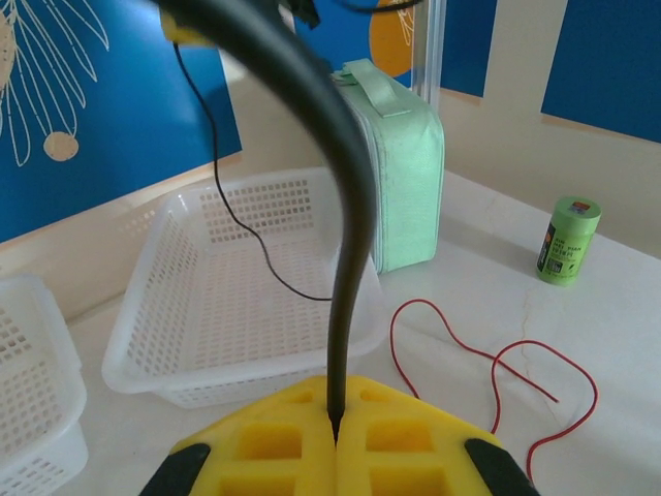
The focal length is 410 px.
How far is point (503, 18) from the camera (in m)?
0.640
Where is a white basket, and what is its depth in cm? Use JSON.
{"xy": [210, 331], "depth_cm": 51.1}
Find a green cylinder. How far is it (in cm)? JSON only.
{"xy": [576, 216], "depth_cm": 47.0}
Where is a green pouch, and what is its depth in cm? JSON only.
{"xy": [403, 128], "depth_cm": 43.7}
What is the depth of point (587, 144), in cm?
62.1
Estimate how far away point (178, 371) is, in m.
0.456
